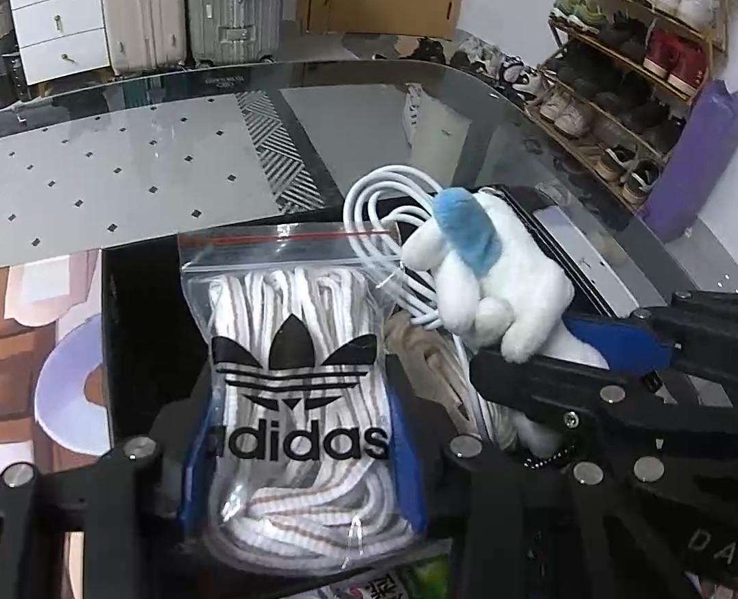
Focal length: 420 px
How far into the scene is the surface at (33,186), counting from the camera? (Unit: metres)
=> 0.252 metres
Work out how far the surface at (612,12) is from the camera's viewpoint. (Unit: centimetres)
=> 108.4 centimetres
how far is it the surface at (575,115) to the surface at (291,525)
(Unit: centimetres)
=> 174.6 centimetres
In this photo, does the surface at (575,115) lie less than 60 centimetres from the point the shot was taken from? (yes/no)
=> No
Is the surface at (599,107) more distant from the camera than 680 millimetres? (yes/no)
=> Yes
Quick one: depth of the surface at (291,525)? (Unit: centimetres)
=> 8.4 centimetres
